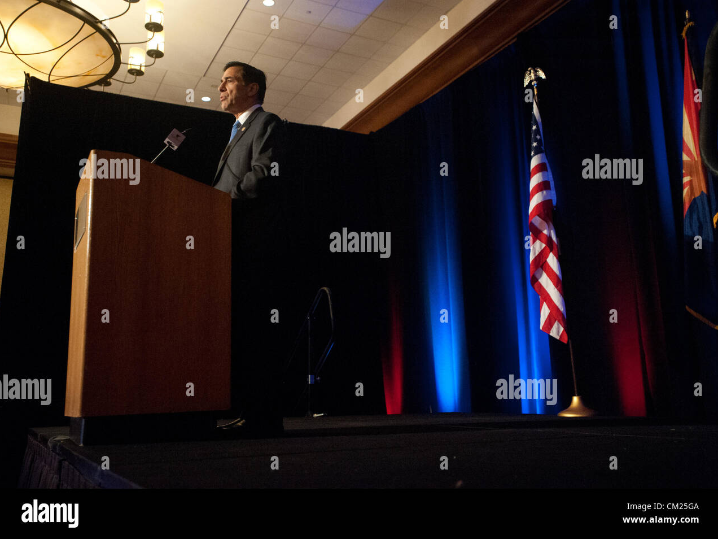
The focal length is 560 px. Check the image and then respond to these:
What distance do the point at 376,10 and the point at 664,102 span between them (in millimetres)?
2497

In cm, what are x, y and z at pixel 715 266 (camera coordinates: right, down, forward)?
(168, -1, 263)

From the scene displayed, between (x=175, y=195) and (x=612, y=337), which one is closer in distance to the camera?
(x=175, y=195)

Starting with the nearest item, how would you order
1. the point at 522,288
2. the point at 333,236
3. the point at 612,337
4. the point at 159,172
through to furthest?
the point at 159,172 → the point at 612,337 → the point at 522,288 → the point at 333,236

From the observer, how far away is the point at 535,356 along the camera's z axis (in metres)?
4.04

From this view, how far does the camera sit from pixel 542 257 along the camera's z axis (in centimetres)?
348

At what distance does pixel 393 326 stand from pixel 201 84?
10.5ft

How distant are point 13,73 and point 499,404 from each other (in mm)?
4045

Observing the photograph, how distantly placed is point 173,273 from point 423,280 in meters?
3.82

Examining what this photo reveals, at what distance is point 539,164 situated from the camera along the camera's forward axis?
357cm

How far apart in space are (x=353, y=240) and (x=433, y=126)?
1485 mm

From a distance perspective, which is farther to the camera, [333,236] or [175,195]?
[333,236]

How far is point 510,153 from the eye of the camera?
438cm

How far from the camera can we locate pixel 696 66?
9.47ft

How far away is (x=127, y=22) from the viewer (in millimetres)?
4825

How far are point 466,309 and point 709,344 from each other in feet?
6.35

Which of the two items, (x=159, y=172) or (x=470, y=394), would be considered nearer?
(x=159, y=172)

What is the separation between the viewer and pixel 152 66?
5434 millimetres

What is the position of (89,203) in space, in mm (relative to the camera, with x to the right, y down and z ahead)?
(-710, -173, 1475)

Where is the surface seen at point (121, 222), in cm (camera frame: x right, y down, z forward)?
(-64, -13, 151)

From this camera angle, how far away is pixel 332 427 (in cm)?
249

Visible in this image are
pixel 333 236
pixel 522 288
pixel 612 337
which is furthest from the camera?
pixel 333 236

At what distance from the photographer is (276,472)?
945 mm
